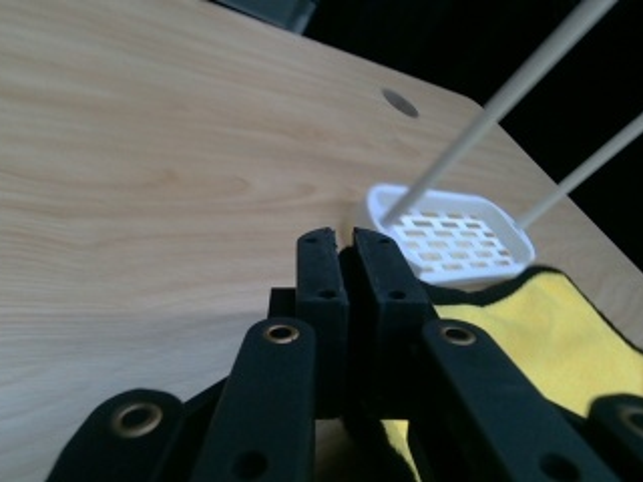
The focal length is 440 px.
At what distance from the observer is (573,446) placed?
1.98 inches

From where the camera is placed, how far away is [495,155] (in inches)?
21.53

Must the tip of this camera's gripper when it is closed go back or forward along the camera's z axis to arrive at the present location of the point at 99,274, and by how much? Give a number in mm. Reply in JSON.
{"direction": "forward", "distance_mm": 48}

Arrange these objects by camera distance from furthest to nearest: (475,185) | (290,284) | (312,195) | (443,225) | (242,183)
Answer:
(475,185) > (443,225) > (312,195) > (242,183) > (290,284)

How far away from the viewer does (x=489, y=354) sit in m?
0.067

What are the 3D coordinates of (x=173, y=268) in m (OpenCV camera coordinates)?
(-0.063, 0.011, 0.182)

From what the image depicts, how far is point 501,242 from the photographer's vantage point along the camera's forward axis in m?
0.344

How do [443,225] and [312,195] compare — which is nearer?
[312,195]

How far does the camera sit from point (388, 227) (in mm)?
241

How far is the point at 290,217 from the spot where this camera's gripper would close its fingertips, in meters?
0.136

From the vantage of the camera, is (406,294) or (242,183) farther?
(242,183)

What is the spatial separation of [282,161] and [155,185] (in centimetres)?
9.5

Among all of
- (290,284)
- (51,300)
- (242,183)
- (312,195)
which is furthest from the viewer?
(312,195)

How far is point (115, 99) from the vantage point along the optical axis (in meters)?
0.233

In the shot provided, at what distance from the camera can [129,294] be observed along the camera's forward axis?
0.163 metres

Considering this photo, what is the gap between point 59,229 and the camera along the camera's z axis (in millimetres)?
164

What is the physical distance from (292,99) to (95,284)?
242 millimetres

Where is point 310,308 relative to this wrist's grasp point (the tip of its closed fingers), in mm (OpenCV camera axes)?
(-6, 4, -37)

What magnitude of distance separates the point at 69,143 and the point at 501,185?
0.422 metres

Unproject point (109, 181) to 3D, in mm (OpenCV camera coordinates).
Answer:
(-97, -27, 194)

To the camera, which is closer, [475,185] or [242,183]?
[242,183]

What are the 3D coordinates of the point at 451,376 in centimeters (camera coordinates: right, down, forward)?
(1.8, 1.9, 6.2)

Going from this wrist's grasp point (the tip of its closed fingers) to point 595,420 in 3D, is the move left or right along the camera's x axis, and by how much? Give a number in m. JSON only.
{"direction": "right", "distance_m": 0.032}

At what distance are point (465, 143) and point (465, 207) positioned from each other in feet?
0.471

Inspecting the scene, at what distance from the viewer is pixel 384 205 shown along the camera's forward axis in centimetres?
27.8

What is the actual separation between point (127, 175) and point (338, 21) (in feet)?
6.676

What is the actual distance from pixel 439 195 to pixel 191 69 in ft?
0.636
